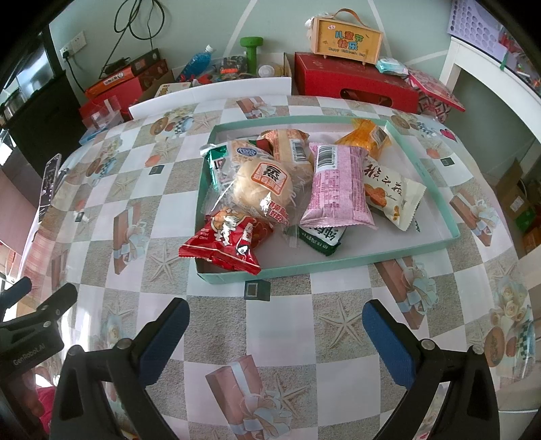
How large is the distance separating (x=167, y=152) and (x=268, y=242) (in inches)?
9.62

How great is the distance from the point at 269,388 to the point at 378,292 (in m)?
0.140

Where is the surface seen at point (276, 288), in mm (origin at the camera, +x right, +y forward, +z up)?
(2, 194, -47)

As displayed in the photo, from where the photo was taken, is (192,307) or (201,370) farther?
(192,307)

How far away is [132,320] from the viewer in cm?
17.7

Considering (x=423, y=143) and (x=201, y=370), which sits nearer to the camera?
(x=201, y=370)

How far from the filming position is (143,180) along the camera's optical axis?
0.269 meters

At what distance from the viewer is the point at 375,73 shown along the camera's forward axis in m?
0.396

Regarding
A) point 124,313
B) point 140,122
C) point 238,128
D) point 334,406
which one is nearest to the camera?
point 334,406

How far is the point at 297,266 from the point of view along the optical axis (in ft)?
0.594

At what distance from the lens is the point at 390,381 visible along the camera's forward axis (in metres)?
0.143

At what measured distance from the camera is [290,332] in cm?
17.5

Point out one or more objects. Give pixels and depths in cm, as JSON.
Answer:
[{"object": "red pack", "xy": [227, 245], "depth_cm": 16.5}, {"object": "tray", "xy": [337, 263], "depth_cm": 18.6}, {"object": "bench", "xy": [280, 325], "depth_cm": 17.8}]

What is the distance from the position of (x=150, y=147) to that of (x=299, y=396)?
0.429 metres

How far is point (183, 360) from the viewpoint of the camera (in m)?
0.162

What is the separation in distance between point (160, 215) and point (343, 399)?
0.290 metres

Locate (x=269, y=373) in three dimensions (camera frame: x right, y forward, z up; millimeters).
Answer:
(-4, 158, -120)

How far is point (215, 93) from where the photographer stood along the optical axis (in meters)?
0.367
